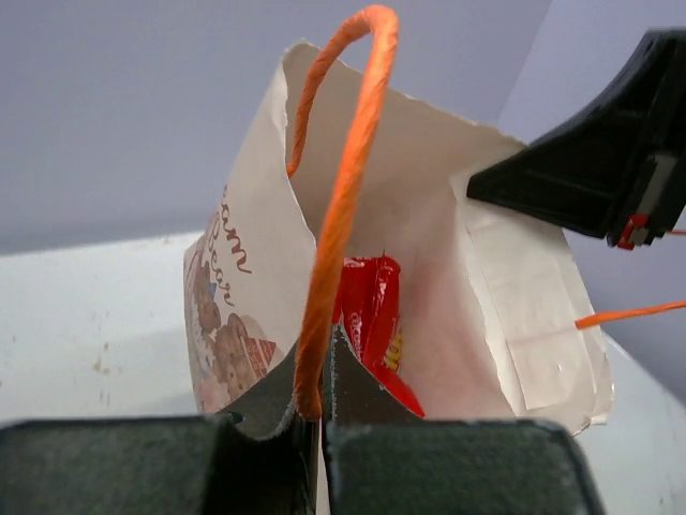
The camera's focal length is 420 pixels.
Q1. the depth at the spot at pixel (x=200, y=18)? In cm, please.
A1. 54.0 cm

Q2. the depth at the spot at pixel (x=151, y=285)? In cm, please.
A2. 61.3 cm

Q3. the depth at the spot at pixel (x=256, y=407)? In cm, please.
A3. 7.9 cm

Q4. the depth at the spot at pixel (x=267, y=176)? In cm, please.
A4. 16.9 cm

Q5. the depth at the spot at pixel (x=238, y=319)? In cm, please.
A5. 18.9 cm

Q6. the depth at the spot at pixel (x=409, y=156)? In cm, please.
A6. 25.6 cm

